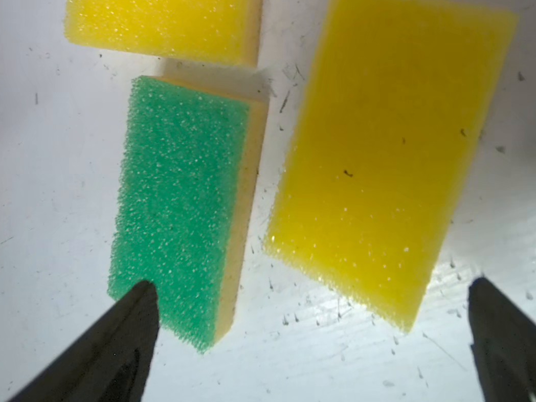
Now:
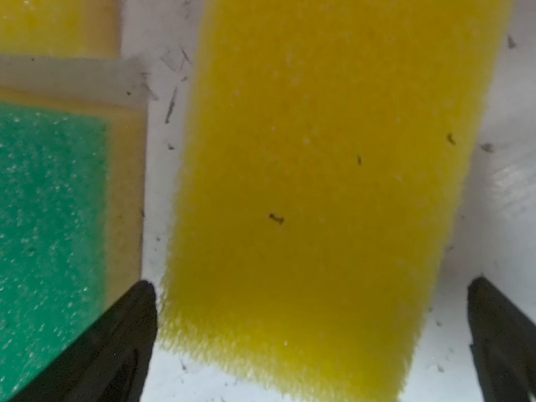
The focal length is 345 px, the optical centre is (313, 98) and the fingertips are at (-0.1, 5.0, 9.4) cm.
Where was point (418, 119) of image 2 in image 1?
[444, 118]
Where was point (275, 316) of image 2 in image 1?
[340, 239]
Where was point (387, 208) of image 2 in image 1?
[420, 174]
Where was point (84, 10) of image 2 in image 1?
[245, 38]
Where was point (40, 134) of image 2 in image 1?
[212, 108]
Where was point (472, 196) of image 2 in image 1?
[488, 182]
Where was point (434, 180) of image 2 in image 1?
[451, 157]
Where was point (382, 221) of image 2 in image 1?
[416, 182]
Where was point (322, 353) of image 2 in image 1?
[368, 270]
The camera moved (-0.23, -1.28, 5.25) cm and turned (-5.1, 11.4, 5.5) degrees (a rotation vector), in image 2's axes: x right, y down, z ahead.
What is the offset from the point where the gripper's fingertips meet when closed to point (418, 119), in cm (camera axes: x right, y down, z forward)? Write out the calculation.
Same point in image 1: (444, 118)
Lens distortion: small
Without the rotation = (444, 118) rotated by (5.1, -11.4, -5.5) degrees = (370, 78)
Parallax in x = 370 - 418 = -48 px
Pixels from centre = 370 - 313 = 57 px
Depth = (focal length · move right - pixels from centre · move ahead) / parallax = (345 · (-0.23) - 57 · 5.25) / (-48) = (-79.35 - 299.25) / (-48) = -378.6 / (-48) = 7.9 cm
Right of the camera = (x - centre x) · depth / focal length = (418 - 313) · 7.9 / 345 = 2.4 cm
Down from the camera = (y - centre y) · depth / focal length = (119 - 98) · 7.9 / 345 = 0.5 cm
From the fingertips = (right, down, depth) - fingertips = (2.4, 0.5, 7.9) - (-0.1, 5.0, 9.4) = (2.5, -4.5, -1.5) cm
If I closed now, would that point be between the fingertips? no
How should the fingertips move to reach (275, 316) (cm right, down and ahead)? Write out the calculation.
Same point in image 1: (340, 239)
Lens distortion: small
Without the rotation = (340, 239) rotated by (5.1, -11.4, -5.5) degrees = (283, 205)
Parallax in y = 205 - 316 = -111 px
Pixels from centre = 205 - 98 = 107 px
Depth = (focal length · move down - pixels from centre · move ahead) / parallax = (345 · (-1.28) - 107 · 5.25) / (-111) = (-441.6 - 561.75) / (-111) = -1003.35 / (-111) = 9.0 cm
Right of the camera ≈ -1.0 cm
Down from the camera ≈ 5.3 cm
From the fingertips = (right, down, depth) - fingertips = (-1.0, 5.3, 9.0) - (-0.1, 5.0, 9.4) = (-0.9, 0.3, -0.4) cm
If I closed now, would that point be between the fingertips? yes
